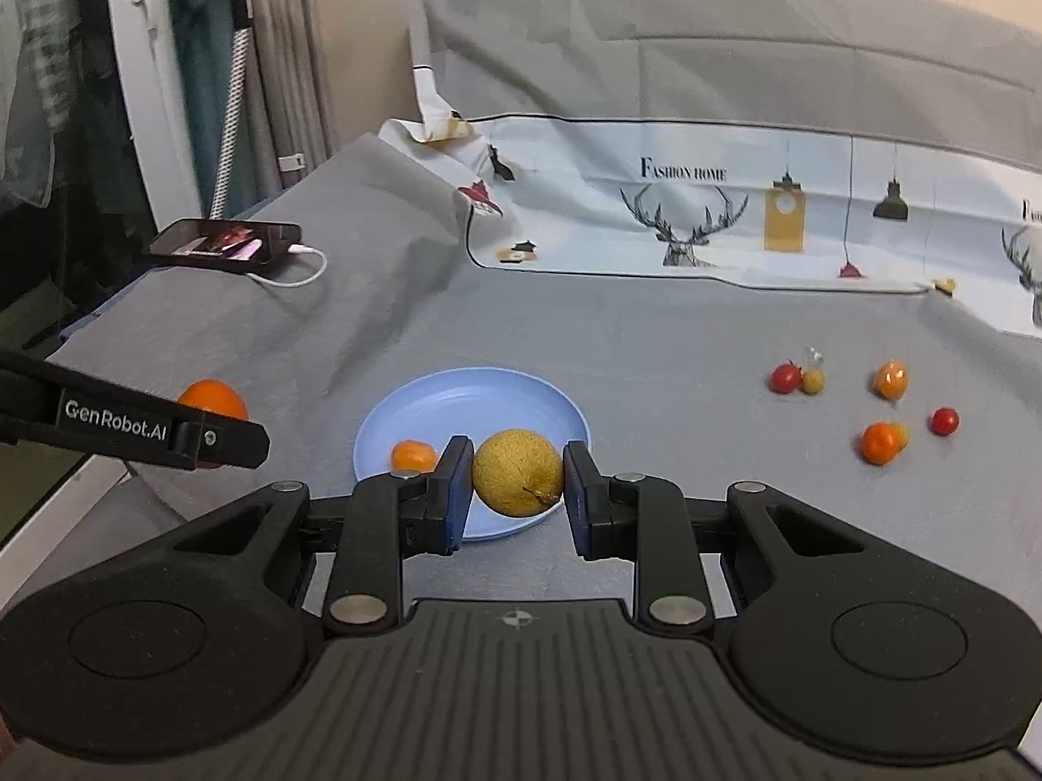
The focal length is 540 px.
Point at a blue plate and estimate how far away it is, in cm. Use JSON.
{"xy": [478, 402], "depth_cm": 50.8}
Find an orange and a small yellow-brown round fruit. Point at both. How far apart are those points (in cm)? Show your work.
Orange: at (409, 455), depth ≈ 42.2 cm
Small yellow-brown round fruit: at (518, 478), depth ≈ 13.1 cm
Gap across the image ≈ 11.1 cm
Depth gap = 42.2 - 13.1 = 29.1 cm
Distance = √(gap across the image² + depth gap²) = √(11.1² + 29.1²) = 31.1 cm
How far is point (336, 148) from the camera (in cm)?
117.4
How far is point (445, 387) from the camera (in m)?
0.516
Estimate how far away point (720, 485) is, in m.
0.418
